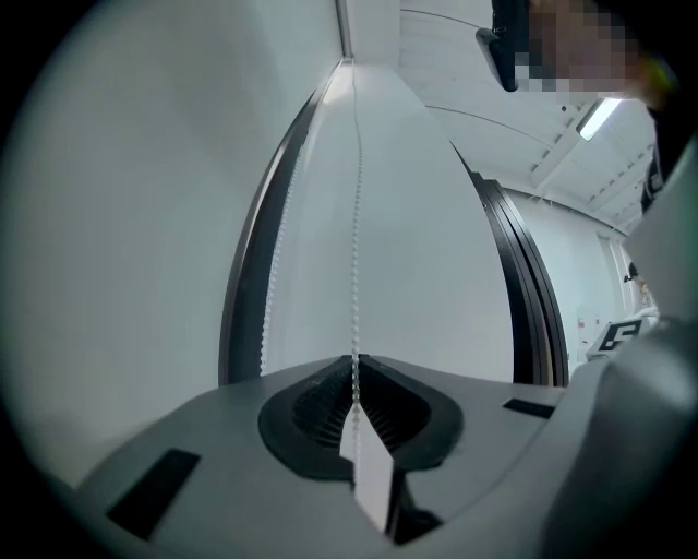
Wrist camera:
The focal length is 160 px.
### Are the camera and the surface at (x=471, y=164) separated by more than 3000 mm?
no

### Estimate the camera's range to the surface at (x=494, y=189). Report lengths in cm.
37.2 cm

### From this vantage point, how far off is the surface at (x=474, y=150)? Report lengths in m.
1.111 m

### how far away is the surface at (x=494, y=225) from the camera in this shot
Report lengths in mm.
338 mm

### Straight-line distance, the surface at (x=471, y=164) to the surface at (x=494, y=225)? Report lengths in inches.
63.7 in

